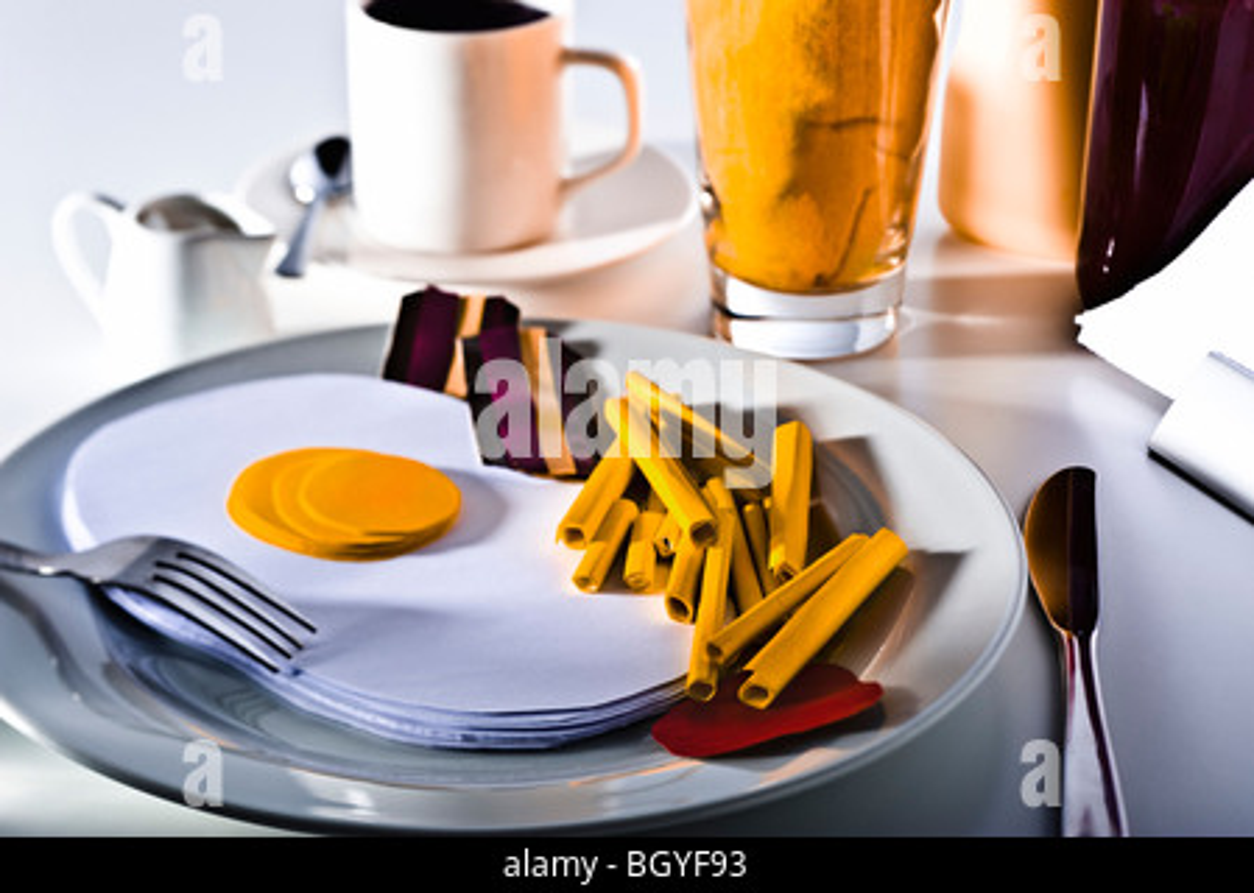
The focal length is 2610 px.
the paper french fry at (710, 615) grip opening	8 millimeters
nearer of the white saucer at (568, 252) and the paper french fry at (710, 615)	the paper french fry
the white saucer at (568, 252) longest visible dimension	153 millimeters
